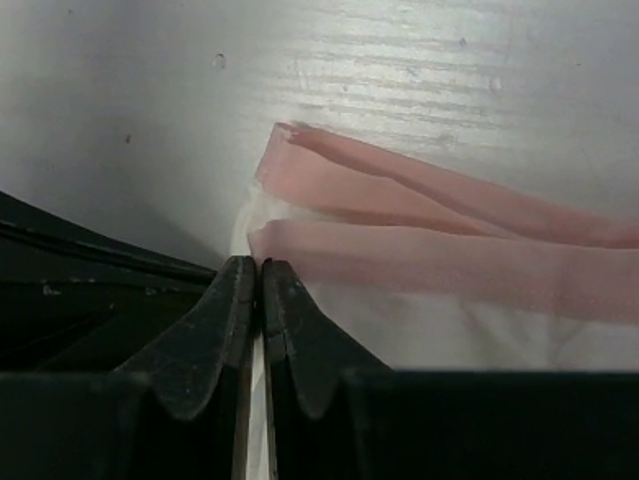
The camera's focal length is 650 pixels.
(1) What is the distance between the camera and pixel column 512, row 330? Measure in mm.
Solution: It's roughly 151mm from the lens.
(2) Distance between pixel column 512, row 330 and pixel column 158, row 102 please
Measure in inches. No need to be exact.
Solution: My estimate is 4in.
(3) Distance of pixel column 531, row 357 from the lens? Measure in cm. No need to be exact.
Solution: Its depth is about 15cm.
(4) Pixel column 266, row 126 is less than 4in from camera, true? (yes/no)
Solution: no
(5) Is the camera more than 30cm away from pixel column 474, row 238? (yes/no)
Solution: no
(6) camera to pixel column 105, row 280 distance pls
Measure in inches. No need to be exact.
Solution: Its depth is about 6in.
